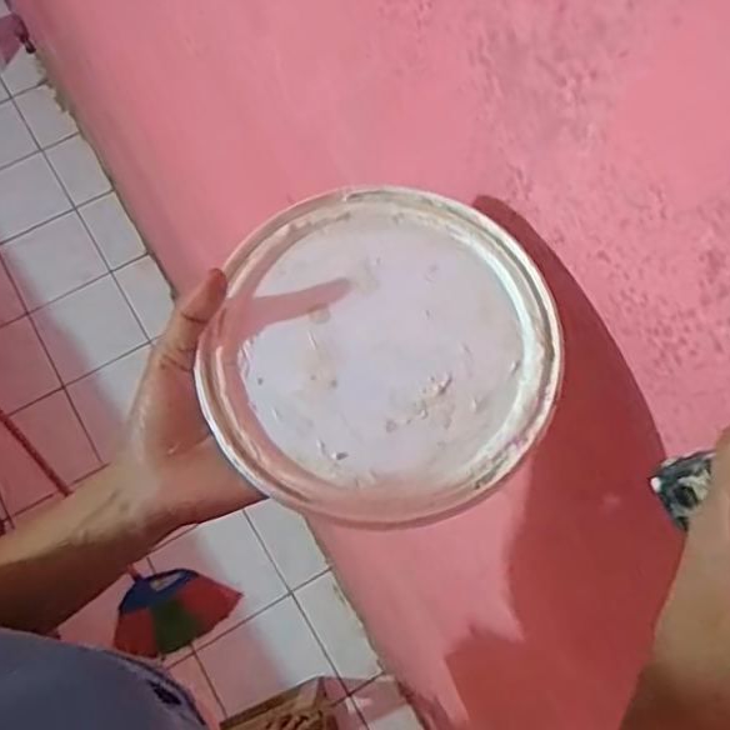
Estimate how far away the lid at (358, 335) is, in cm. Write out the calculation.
Endpoints: (195, 356), (563, 356)
Actual size ≈ 18.6 cm
Apparent size = 563 - 195 = 368 px
Focal length ≈ 750 px
Depth = focal length · actual size / apparent size = 750 · 18.6 / 368 = 37.9 cm
